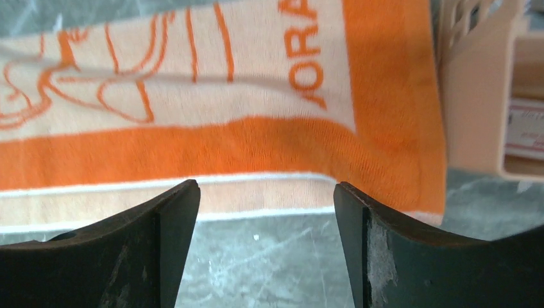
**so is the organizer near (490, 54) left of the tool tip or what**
no

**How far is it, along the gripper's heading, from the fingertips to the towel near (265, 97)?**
7.7 centimeters from the fingertips.

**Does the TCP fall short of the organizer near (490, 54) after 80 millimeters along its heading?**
no

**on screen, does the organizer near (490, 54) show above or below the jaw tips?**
In the camera image, the organizer near (490, 54) is above the jaw tips.

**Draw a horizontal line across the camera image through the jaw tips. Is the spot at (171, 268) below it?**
Yes.

